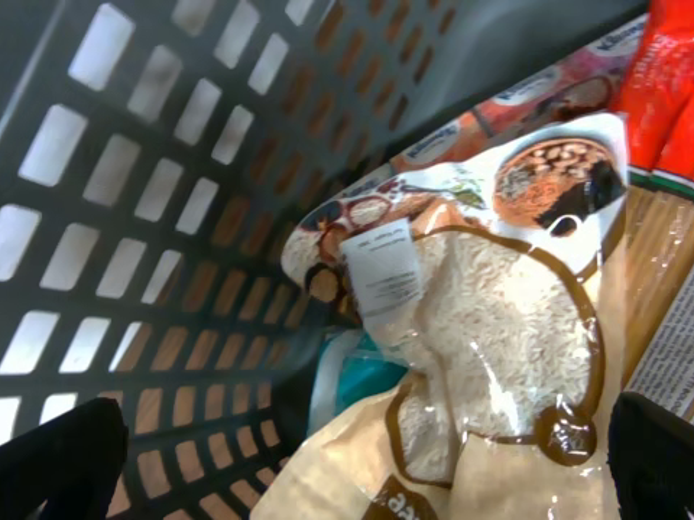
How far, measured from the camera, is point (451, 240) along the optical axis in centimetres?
17.9

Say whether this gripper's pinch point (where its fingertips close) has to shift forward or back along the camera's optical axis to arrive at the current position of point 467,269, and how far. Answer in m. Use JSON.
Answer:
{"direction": "forward", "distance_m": 0.078}

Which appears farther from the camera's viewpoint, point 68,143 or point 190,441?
point 190,441

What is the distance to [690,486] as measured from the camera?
70 mm

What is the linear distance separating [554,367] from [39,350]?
18.4 centimetres

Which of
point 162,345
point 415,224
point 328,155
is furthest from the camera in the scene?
point 328,155

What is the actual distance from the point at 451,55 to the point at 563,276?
0.713 feet

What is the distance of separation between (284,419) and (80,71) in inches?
8.86

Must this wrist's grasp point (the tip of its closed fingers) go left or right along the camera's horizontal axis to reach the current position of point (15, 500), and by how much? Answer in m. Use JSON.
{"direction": "left", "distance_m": 0.046}

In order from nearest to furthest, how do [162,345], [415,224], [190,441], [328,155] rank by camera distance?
1. [415,224]
2. [162,345]
3. [190,441]
4. [328,155]

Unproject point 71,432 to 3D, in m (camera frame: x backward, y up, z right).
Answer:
(-0.078, -0.029, -0.046)

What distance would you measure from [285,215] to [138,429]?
5.02 inches

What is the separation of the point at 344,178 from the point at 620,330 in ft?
0.574

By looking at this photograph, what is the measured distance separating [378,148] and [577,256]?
0.167 m

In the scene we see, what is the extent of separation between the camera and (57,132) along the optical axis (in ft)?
0.502

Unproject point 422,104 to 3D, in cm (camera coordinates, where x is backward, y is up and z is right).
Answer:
(-32.0, 10.6, 5.2)

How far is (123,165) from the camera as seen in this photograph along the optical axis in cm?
17.6

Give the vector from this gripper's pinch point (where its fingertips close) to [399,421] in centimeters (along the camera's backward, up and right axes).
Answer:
(-9.5, -3.2, 2.2)

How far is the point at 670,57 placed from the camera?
151mm

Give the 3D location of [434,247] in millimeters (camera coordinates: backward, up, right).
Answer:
(-182, 5, 34)

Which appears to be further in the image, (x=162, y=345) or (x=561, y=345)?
(x=162, y=345)

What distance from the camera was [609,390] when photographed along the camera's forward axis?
15.3cm

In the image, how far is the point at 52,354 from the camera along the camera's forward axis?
0.579ft

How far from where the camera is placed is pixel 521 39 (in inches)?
12.39

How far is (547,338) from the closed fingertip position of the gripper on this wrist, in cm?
9.4

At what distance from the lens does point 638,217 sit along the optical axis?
0.494 feet

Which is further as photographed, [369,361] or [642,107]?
[369,361]
